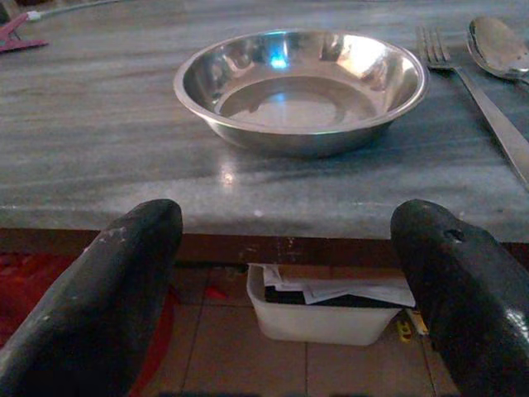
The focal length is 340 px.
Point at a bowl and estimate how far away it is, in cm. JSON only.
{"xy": [302, 87], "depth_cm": 23.5}
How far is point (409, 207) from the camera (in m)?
0.095
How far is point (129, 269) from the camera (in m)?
0.066
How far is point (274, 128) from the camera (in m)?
0.150
